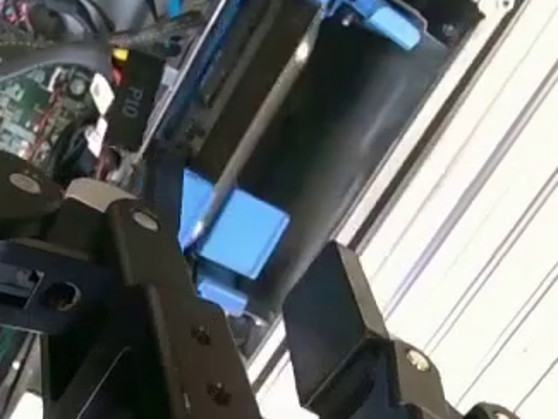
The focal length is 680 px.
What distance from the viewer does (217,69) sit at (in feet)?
0.718

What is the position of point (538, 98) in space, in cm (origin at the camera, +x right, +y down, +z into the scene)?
(14.0, -6.0, 38.6)

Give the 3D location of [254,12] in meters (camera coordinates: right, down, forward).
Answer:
(-0.008, -0.061, 0.215)

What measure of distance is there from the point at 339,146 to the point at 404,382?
0.168 meters

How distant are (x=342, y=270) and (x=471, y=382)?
32.9cm

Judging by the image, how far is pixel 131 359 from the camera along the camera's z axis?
89 mm

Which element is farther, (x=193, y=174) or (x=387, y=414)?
(x=193, y=174)

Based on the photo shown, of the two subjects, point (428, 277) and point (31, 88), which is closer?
point (31, 88)

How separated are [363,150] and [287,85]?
0.043 m

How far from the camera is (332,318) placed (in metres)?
0.140

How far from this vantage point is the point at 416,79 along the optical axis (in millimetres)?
236

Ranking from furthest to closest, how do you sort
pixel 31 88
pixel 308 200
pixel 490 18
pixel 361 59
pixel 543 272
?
pixel 543 272 → pixel 31 88 → pixel 361 59 → pixel 308 200 → pixel 490 18

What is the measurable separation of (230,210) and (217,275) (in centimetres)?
2.4

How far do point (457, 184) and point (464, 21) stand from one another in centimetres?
19.5

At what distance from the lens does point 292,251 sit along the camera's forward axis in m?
0.247

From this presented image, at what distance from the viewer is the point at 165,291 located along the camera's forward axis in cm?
9.6

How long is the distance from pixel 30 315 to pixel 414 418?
2.41 inches

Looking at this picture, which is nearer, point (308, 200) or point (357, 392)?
point (357, 392)

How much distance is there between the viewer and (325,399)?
0.422 ft

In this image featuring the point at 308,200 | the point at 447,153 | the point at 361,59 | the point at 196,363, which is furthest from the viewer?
the point at 447,153

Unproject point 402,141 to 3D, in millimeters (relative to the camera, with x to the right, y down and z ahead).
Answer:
(38, -21, 219)

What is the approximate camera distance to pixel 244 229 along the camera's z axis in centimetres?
23.0

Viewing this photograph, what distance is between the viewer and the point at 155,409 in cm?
7.9
